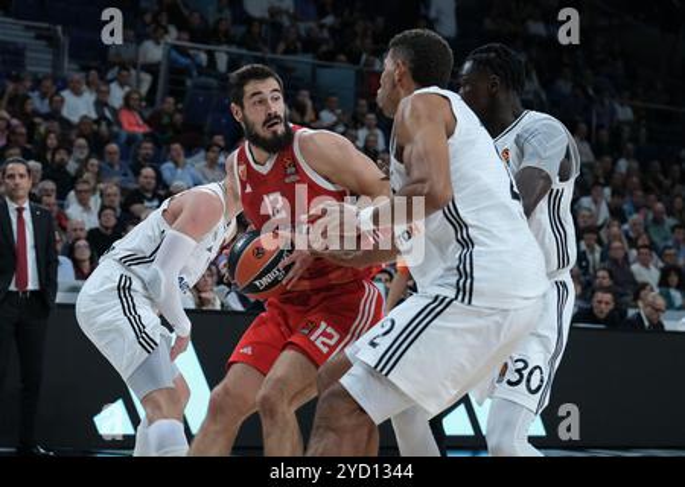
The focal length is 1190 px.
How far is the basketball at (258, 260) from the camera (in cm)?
513.3
